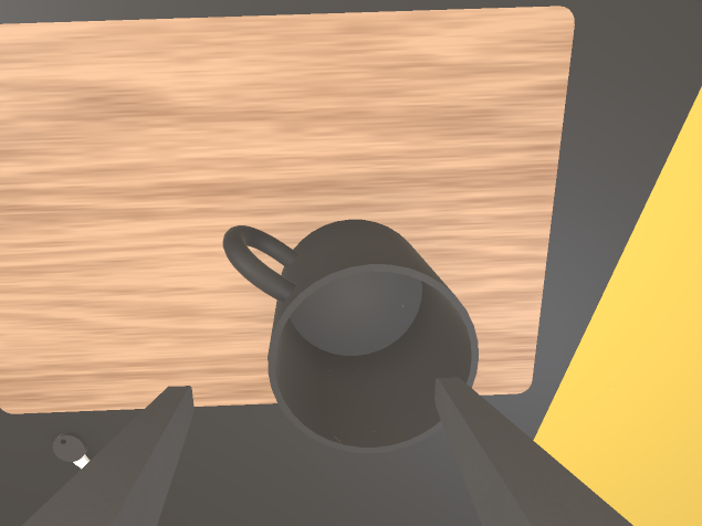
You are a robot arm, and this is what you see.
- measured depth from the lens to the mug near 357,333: 278 mm
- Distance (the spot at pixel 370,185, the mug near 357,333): 89 mm
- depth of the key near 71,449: 285 mm
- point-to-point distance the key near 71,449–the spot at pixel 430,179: 284 mm
